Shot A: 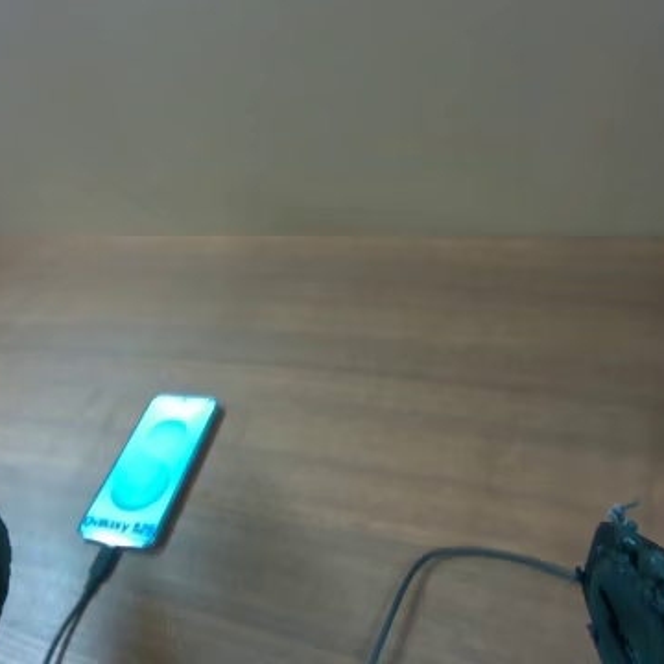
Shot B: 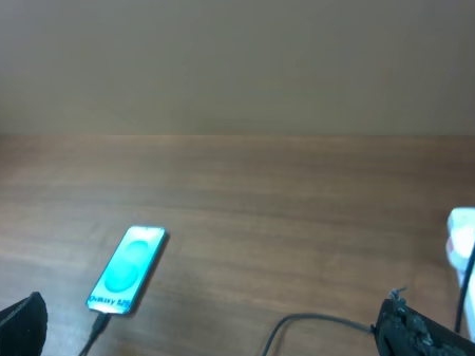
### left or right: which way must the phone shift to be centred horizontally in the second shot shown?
right

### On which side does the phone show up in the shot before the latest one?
left

